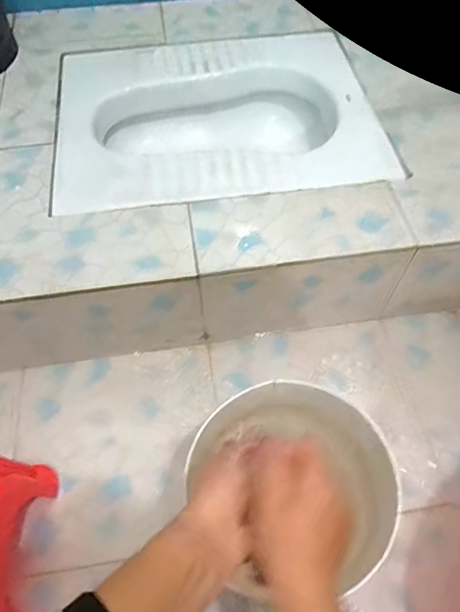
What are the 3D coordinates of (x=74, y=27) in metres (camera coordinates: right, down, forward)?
(-0.306, -0.548, 0.875)

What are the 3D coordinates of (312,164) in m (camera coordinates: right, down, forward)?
(0.126, -0.216, 0.680)

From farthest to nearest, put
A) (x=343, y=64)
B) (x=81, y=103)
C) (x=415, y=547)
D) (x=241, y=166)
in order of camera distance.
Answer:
(x=343, y=64) → (x=81, y=103) → (x=241, y=166) → (x=415, y=547)

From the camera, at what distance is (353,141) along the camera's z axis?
0.710 meters

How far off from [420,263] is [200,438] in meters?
0.396

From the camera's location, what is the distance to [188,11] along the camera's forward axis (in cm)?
91.6

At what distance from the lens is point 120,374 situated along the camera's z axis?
711 millimetres

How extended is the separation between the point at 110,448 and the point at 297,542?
0.421 metres

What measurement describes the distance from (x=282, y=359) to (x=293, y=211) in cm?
23.3

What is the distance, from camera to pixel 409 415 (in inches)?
26.80

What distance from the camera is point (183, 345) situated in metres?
0.732

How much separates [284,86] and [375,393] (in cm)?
58.8

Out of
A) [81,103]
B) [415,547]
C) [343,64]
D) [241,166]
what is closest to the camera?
[415,547]

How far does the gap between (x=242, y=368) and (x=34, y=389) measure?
330mm

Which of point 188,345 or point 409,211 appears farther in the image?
point 188,345

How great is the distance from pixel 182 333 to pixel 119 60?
1.698 feet

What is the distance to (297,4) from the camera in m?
0.921

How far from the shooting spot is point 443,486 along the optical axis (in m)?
0.616

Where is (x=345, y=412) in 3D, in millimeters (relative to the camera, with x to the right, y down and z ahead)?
(125, 115, 480)

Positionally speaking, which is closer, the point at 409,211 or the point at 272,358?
the point at 409,211

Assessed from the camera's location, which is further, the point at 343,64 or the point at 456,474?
the point at 343,64

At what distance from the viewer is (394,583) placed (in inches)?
21.34

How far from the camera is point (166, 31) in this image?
0.881 m
